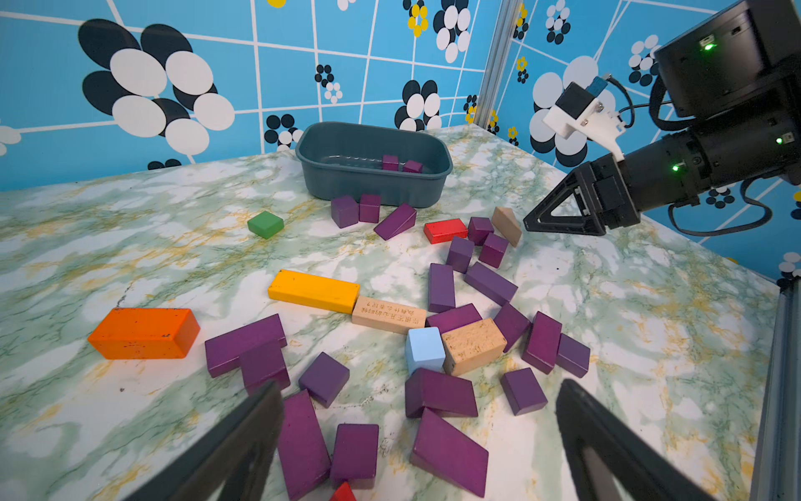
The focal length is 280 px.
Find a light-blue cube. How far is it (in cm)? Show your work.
Pixel: (424, 341)
Edges: (405, 352), (444, 349)
Span in the image = sqrt((444 - 405)**2 + (352 - 349)**2) = 39 px
Physical span ~ 3.5 cm
Distance = focal length * physical span / span in the image = 280 * 3.5 / 39 = 25.1 cm
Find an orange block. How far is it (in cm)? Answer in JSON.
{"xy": [137, 332], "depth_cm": 22.5}
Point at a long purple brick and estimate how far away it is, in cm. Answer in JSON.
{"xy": [301, 442], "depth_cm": 20.2}
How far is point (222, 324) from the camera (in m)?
0.272
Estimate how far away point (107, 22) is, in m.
0.346
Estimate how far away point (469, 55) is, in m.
0.743
